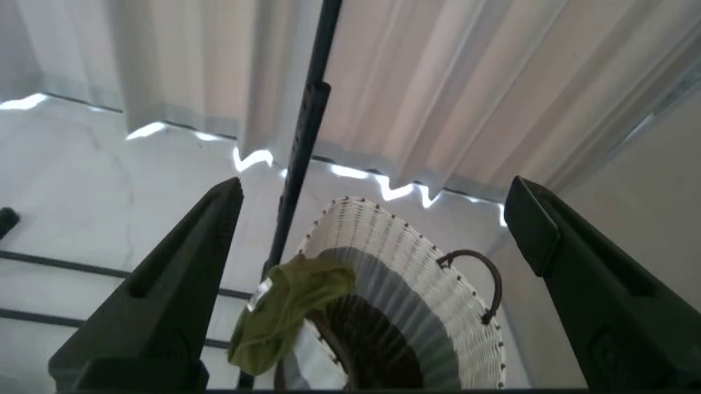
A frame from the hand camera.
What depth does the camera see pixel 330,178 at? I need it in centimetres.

145.5 cm.

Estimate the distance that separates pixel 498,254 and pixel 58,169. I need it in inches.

61.4 in.

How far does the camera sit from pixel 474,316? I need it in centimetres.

67.6 cm.

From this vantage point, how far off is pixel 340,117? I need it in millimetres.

1328 mm.

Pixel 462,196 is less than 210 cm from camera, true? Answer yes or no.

Yes.

